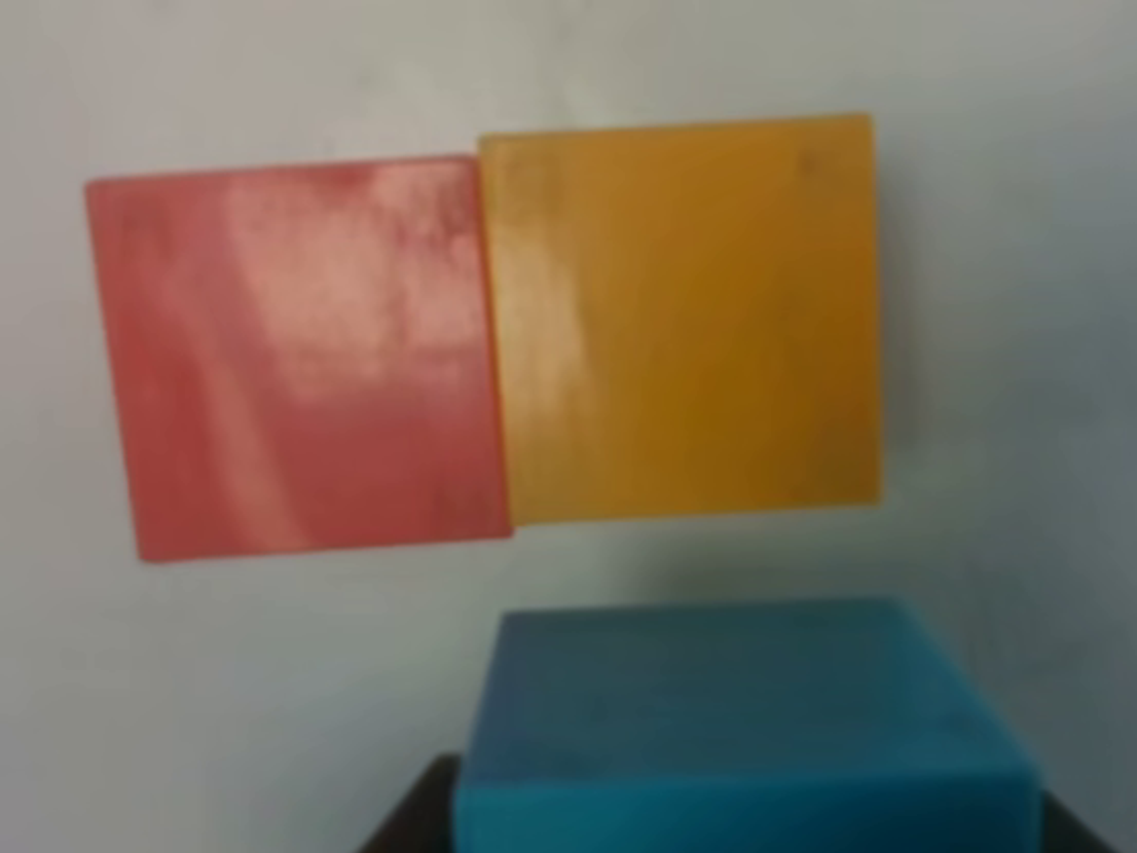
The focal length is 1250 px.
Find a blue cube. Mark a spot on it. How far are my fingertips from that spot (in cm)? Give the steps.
Where the fingertips would meet: at (688, 808), depth ~ 12.0 cm
Blue cube: at (741, 792), depth ~ 10.3 cm
Ahead = object depth - fingertip depth = 10.3 - 12.0 = -1.7 cm
Right of the fingertips ~ 0.4 cm
Down from the fingertips ~ -0.6 cm
Distance = sqrt(ahead**2 + right**2 + down**2) = sqrt((-1.7)**2 + 0.4**2 + (-0.6)**2) = 1.8 cm
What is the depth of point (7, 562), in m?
0.175
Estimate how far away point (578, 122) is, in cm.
16.7
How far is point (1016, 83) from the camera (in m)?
0.167
